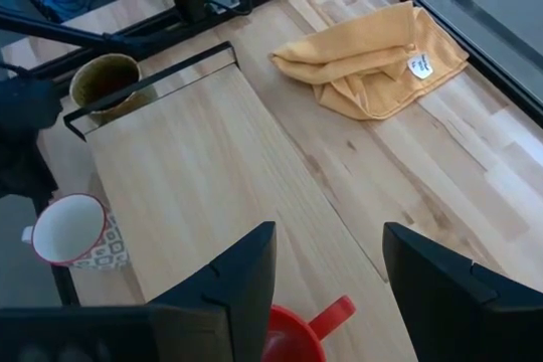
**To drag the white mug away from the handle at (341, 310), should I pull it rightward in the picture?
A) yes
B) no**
B

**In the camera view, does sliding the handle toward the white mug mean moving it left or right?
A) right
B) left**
B

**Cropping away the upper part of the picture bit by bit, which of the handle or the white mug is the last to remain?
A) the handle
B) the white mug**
A

